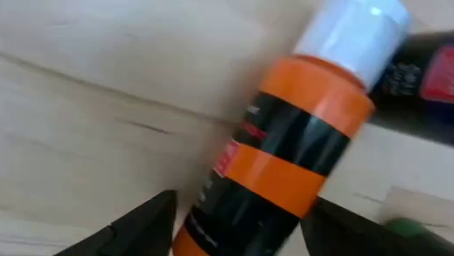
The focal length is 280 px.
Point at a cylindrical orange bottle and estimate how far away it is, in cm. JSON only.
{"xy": [310, 109], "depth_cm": 7.6}
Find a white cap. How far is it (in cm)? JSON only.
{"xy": [357, 30], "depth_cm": 7.5}
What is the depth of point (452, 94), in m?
0.070
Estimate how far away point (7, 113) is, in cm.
8.5
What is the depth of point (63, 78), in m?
0.086
